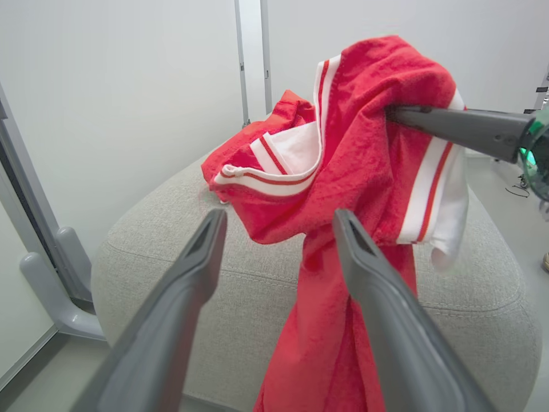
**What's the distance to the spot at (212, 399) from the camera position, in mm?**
About 388 mm.

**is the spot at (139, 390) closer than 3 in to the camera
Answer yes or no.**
Yes.

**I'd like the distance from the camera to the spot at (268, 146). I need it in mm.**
About 201 mm.

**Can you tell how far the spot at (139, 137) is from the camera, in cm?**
About 75.7 cm.

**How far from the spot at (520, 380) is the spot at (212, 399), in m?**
About 0.358 m.

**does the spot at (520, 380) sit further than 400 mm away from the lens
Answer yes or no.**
No.

